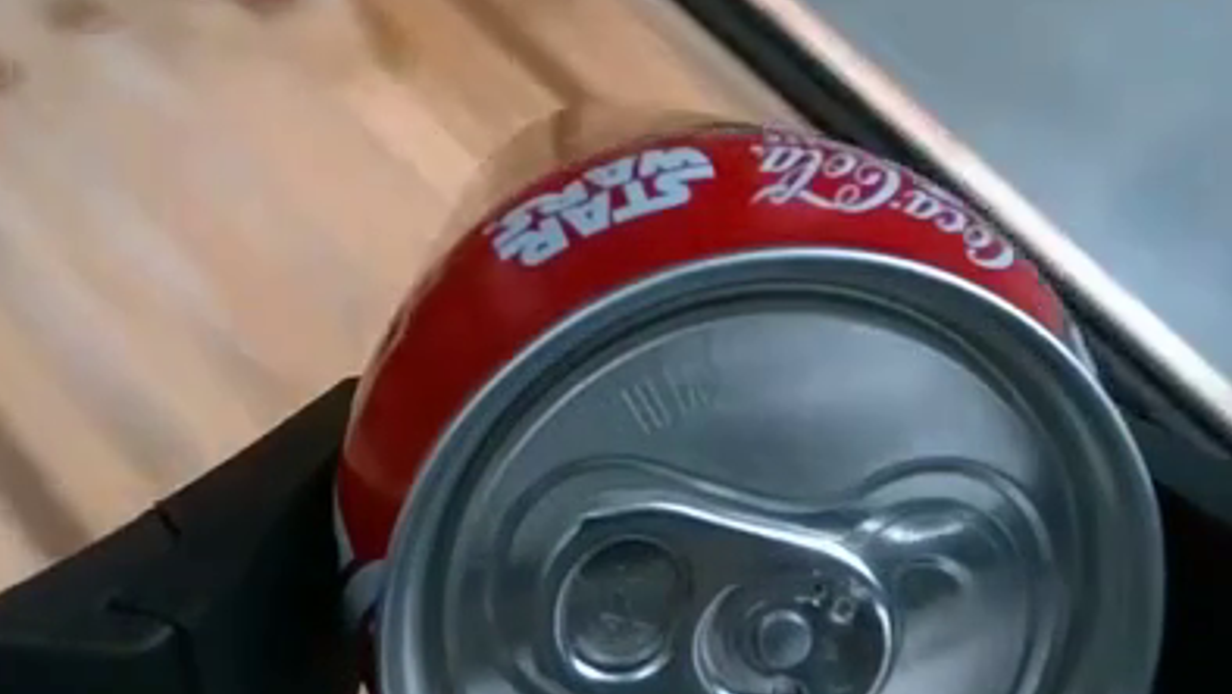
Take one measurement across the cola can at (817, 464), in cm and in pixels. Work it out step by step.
Actual size ≈ 5.8 cm
Edge pixels: (342, 464), (1139, 464)
Apparent size = 1139 - 342 = 797 px
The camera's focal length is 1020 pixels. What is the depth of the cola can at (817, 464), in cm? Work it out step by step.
Distance = focal length · actual size / apparent size = 1020 · 5.8 / 797 = 7.4 cm
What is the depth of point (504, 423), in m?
0.068
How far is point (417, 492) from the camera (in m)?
0.067
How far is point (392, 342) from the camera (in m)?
0.080
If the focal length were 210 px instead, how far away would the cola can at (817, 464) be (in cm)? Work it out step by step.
Distance = focal length · actual size / apparent size = 210 · 5.8 / 797 = 1.5 cm
